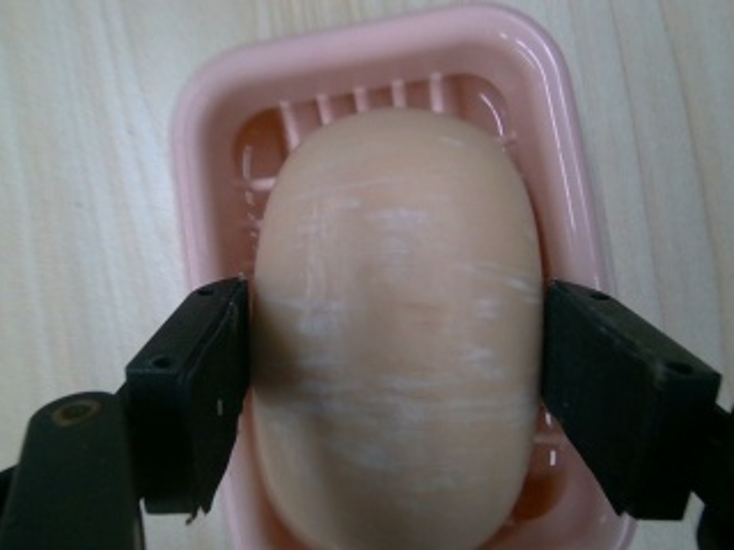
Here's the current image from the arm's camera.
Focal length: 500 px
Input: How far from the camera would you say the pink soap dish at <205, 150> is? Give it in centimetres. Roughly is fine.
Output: 10 cm
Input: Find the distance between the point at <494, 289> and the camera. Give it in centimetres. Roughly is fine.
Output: 8 cm
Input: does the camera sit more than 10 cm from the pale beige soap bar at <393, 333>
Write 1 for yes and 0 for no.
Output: 0
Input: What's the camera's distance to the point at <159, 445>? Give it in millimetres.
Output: 64 mm
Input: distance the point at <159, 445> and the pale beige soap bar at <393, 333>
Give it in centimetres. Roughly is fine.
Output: 4 cm
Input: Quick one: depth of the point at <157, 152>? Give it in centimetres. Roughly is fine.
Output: 14 cm
